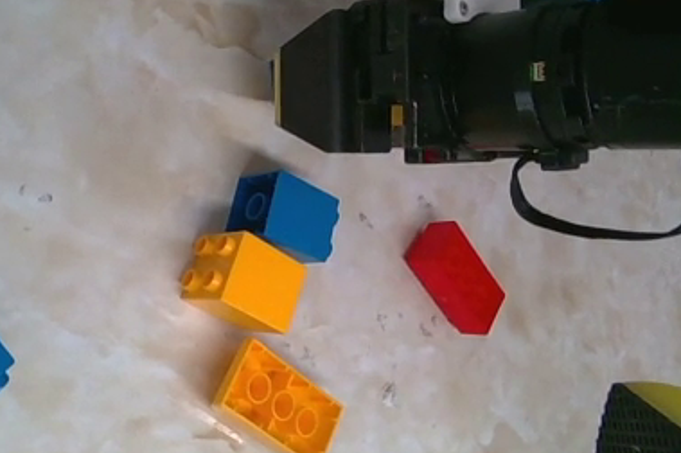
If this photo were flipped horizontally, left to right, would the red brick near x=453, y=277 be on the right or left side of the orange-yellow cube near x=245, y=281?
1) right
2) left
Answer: 2
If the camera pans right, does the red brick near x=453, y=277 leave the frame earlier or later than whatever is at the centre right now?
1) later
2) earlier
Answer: 1
